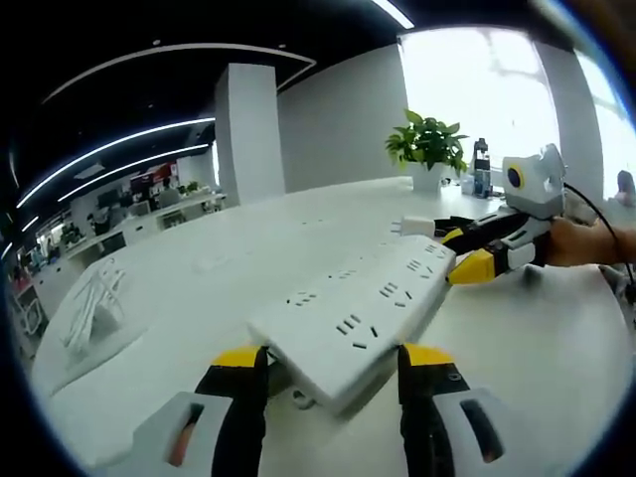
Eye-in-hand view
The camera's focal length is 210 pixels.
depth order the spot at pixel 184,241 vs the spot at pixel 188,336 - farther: The spot at pixel 184,241
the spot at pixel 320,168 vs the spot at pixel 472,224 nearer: The spot at pixel 472,224
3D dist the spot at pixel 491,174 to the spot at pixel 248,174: 258.8 cm
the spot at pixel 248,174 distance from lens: 246.6 cm
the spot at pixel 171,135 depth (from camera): 329.1 cm
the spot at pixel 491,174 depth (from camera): 60.3 cm
